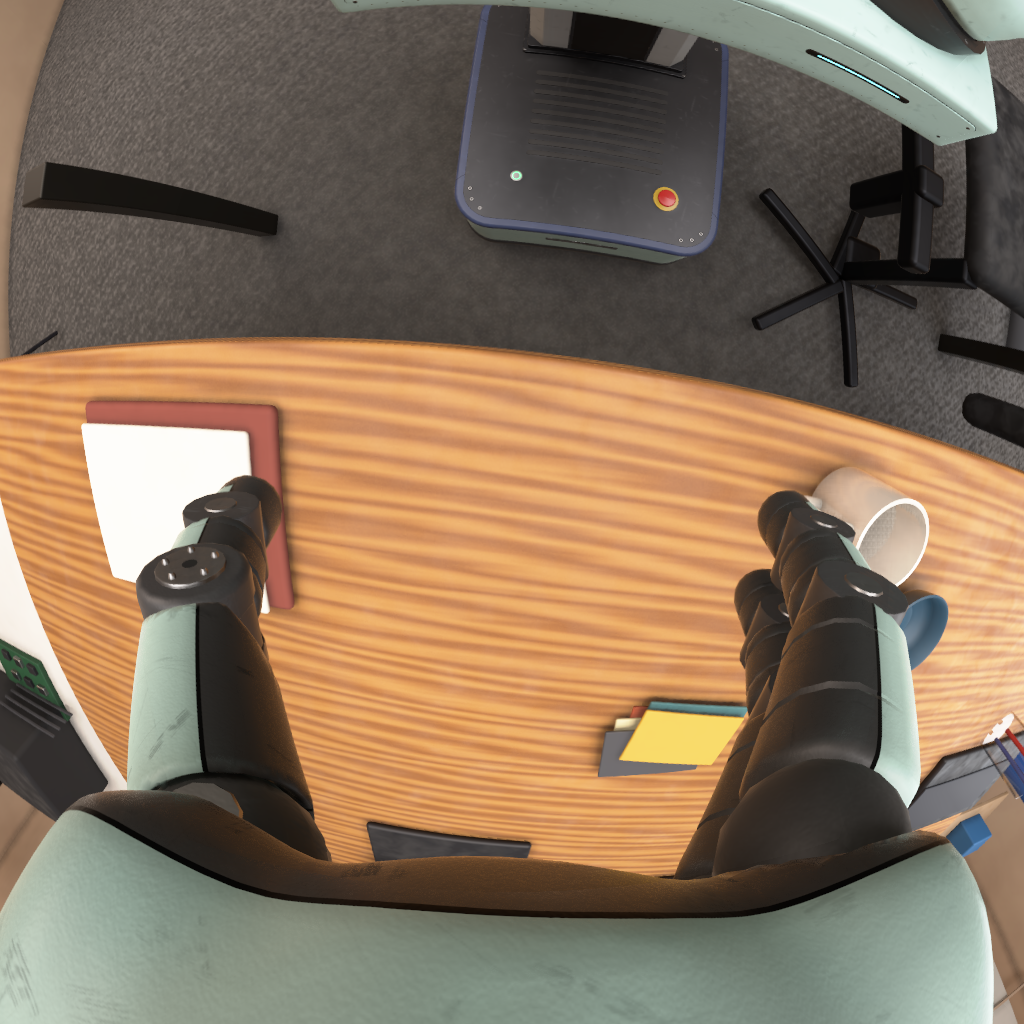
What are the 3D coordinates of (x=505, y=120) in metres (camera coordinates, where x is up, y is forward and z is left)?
(0.696, 0.664, 0.012)

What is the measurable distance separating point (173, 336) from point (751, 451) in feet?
4.658

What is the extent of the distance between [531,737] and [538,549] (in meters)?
0.252

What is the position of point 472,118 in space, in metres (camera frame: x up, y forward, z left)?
(0.704, 0.663, 0.071)

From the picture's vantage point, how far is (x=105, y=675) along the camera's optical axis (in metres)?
0.550

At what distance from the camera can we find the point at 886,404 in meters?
1.074

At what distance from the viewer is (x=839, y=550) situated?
98 mm

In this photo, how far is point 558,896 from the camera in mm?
27

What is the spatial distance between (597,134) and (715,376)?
2.097ft

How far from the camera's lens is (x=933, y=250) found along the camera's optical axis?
2.867 feet

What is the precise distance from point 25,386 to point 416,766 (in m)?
0.710

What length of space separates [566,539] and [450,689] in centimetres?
21.8

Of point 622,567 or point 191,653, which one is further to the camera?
point 622,567

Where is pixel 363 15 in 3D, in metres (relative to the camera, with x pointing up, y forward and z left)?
(1.260, 0.718, 0.377)

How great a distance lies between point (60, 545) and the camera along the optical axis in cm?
45.6

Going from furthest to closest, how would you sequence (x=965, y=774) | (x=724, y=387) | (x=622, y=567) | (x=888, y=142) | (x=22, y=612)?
(x=888, y=142) → (x=965, y=774) → (x=22, y=612) → (x=622, y=567) → (x=724, y=387)

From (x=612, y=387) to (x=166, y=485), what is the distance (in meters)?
0.424

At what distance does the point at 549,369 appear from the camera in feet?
1.195

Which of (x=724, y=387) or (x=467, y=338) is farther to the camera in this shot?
(x=467, y=338)

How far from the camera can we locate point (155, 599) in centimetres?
7.5

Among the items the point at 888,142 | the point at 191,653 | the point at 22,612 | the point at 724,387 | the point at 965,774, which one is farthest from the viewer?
the point at 888,142

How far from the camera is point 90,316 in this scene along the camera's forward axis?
102.9 centimetres

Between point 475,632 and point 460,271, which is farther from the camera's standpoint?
point 460,271
